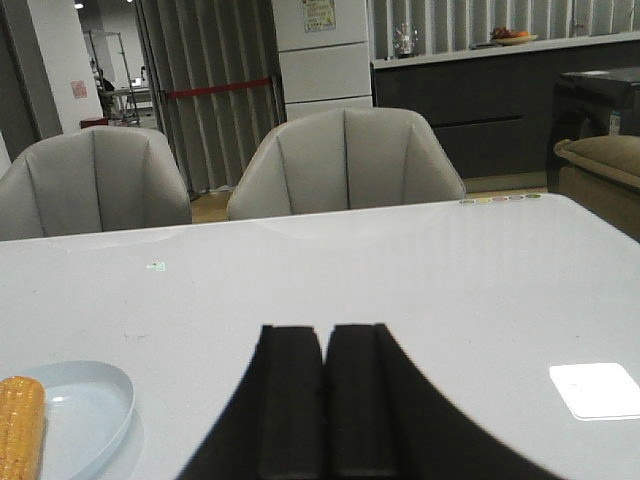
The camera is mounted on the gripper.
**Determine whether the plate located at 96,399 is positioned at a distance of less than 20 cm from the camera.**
no

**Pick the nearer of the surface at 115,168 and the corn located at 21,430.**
That's the corn located at 21,430.

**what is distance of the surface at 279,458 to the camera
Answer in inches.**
The depth is 3.0 in.

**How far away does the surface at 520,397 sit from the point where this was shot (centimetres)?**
Estimated at 40.0 cm.

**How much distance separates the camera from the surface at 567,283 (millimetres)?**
Depth: 569 mm.

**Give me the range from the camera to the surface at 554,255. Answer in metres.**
0.641 m.

